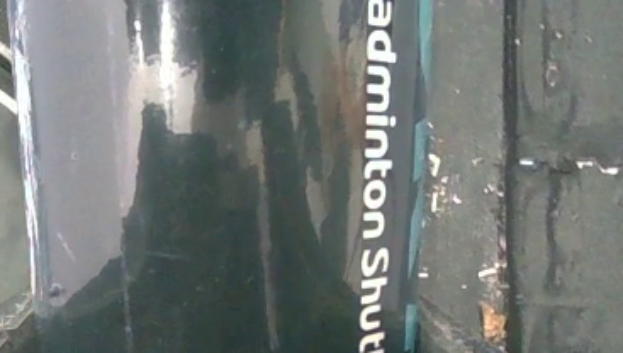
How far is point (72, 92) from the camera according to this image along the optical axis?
93 millimetres

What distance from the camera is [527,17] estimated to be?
11.59 inches

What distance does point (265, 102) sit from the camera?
90 mm

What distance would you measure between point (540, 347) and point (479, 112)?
0.289 feet

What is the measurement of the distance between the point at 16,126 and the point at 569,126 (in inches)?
8.16

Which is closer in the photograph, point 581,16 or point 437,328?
point 437,328

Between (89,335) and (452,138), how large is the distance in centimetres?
20.7

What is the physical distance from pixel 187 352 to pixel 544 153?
0.211 m

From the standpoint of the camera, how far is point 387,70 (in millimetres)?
96

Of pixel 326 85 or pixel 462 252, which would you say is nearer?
pixel 326 85

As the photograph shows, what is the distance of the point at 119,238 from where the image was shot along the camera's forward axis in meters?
0.094

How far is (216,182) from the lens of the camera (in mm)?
91

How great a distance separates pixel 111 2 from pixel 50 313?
46 millimetres

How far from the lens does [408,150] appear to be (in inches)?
3.99

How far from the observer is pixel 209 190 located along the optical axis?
0.091m

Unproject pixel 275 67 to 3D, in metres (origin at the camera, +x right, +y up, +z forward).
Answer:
(-0.005, 0.013, 0.090)

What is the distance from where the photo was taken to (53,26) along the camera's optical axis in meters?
0.093

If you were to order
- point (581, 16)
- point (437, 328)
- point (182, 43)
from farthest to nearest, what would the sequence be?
point (581, 16)
point (437, 328)
point (182, 43)

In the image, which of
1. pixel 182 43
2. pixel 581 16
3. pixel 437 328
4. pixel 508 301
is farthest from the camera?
pixel 581 16

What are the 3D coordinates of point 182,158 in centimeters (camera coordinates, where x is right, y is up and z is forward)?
(-1.6, 0.2, 9.1)

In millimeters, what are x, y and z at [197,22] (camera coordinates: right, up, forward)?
(-14, 18, 88)

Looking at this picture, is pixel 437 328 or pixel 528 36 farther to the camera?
pixel 528 36
